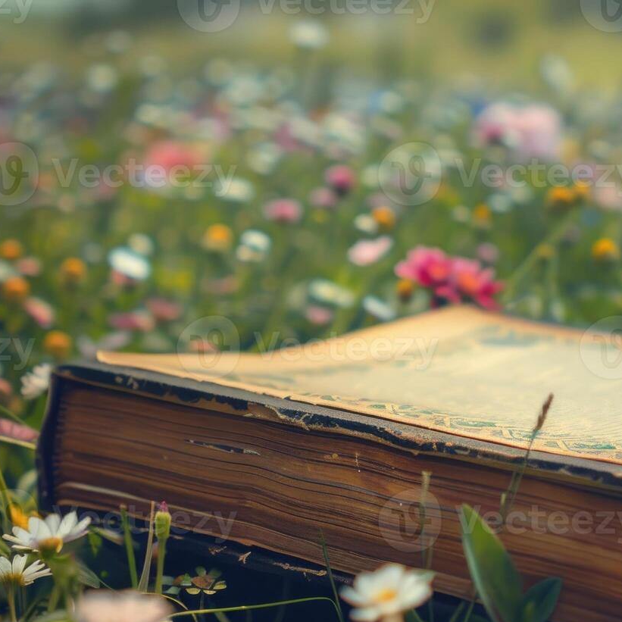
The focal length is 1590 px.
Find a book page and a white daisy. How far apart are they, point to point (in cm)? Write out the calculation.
Book page: at (586, 401), depth ≈ 48.4 cm
White daisy: at (121, 615), depth ≈ 34.3 cm
Difference across the image ≈ 11.4 cm
Depth difference = 48.4 - 34.3 = 14.1 cm
Total distance = √(difference across the image² + depth difference²) = √(11.4² + 14.1²) = 18.1 cm
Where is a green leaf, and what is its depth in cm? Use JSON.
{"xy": [493, 574], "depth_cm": 40.2}
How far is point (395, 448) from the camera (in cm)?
42.9
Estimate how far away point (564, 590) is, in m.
0.41
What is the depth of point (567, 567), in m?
0.41
